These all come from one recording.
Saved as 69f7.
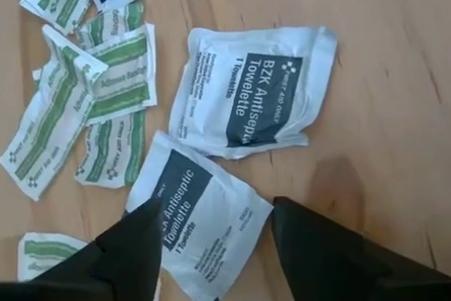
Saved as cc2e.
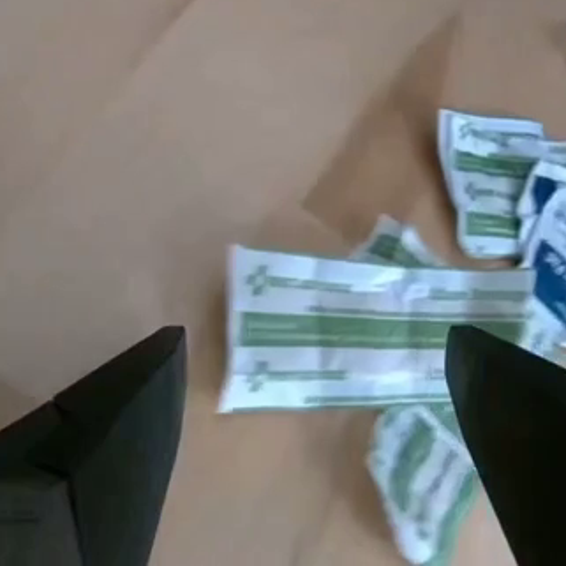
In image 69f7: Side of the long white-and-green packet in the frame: left.
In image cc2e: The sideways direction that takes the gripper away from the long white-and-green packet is left.
